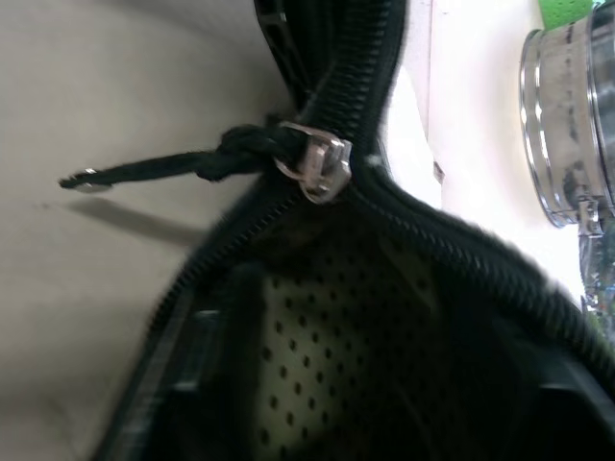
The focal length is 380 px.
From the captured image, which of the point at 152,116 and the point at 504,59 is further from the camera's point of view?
the point at 504,59

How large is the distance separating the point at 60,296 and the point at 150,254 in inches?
0.87

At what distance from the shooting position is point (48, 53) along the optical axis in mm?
89

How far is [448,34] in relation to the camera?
0.777 feet

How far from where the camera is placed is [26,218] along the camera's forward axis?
3.25 inches

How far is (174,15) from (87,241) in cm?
7.1

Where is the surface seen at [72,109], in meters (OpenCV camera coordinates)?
(-0.055, -0.029, 0.090)

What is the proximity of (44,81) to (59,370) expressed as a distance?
0.066 metres

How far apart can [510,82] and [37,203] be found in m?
0.344

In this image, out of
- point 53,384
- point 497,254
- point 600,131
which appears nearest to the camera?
point 497,254

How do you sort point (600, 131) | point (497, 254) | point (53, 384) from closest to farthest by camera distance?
point (497, 254) < point (53, 384) < point (600, 131)

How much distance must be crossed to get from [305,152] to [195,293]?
33mm

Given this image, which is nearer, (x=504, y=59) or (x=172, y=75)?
(x=172, y=75)

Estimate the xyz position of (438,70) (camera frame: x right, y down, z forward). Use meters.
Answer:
(0.083, -0.098, 0.231)

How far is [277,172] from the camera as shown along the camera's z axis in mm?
74

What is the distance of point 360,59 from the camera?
71mm

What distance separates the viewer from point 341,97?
70 millimetres

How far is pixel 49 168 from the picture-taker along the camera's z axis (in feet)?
0.284

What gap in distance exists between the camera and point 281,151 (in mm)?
68

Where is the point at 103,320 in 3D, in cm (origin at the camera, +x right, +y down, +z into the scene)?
(-4.7, 2.2, 9.0)

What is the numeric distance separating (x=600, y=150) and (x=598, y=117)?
0.026 metres

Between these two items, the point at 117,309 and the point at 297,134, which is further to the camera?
the point at 117,309

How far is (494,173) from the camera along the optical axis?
28.6 cm
